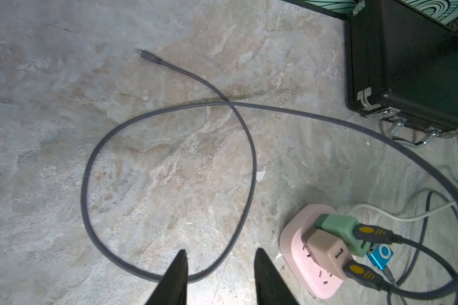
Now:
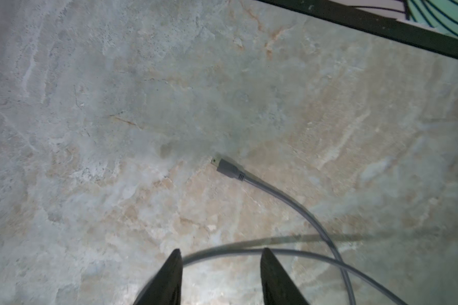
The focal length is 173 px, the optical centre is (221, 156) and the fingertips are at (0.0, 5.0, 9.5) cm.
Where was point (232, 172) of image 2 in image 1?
[152, 59]
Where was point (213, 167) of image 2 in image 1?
[139, 58]
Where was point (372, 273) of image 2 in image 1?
[257, 117]
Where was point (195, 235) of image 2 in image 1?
[133, 104]
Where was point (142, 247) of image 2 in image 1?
[91, 116]
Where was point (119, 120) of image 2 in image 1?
[56, 27]
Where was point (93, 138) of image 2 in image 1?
[34, 40]
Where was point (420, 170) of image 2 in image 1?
[271, 57]
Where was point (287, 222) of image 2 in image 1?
[198, 91]
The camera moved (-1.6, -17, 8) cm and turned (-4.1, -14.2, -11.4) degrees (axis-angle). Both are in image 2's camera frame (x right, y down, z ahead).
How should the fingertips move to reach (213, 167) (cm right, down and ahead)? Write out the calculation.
Match in image 1: (139, 58)
Lens distortion: small, but non-square pixels can throw off triangulation
Estimated depth: about 17.0 cm
Right of the camera = (x - centre x) * depth / focal length = (213 - 221) * 17.0 / 173 = -0.8 cm
Down from the camera = (y - centre y) * depth / focal length = (167 - 156) * 17.0 / 173 = 1.1 cm
Offset = (right, down, depth) - fingertips = (-0.8, 1.1, 17.0) - (0.0, 5.0, 9.5) = (-0.8, -3.9, 7.5) cm
Would the fingertips close on that exact spot? no
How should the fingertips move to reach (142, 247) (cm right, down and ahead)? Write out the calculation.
Match in image 1: (91, 116)
Lens distortion: small
With the camera's turn undone = (91, 116) rotated by (4.1, 14.2, 11.4) degrees = (156, 90)
Parallax in y = 90 - 247 = -157 px
Pixels from centre = 90 - 156 = -66 px
Depth = (focal length * move down - pixels from centre * move ahead) / parallax = (173 * (-17) - (-66) * 8) / (-157) = (-2941 - (-528)) / (-157) = -2413 / (-157) = 15.4 cm
Right of the camera: about -7.0 cm
Down from the camera: about 7.5 cm
Offset = (right, down, depth) - fingertips = (-7.0, 7.5, 15.4) - (0.0, 5.0, 9.5) = (-7.0, 2.5, 5.9) cm
Would the fingertips close on that exact spot? no
